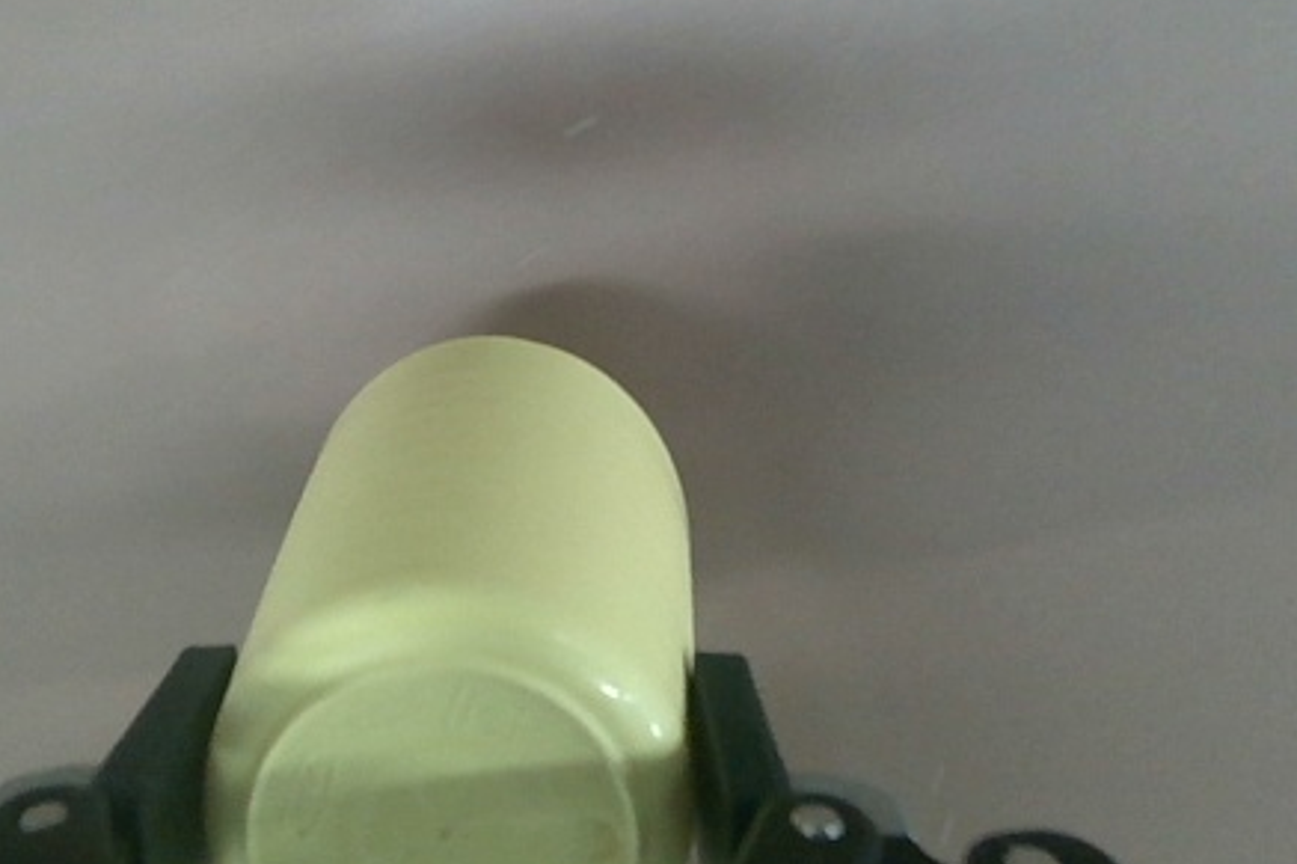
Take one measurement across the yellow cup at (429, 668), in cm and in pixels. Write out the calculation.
Physical span ≈ 5.2 cm
Edge pixels: (238, 668), (687, 668)
Span in the image = 687 - 238 = 449 px
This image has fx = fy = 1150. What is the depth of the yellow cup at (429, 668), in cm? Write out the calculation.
Distance = focal length * physical span / span in the image = 1150 * 5.2 / 449 = 13.3 cm
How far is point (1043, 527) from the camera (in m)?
0.267
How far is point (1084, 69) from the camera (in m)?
0.245
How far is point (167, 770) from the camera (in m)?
0.127
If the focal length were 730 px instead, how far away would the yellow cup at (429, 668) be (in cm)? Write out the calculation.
Distance = focal length * physical span / span in the image = 730 * 5.2 / 449 = 8.5 cm
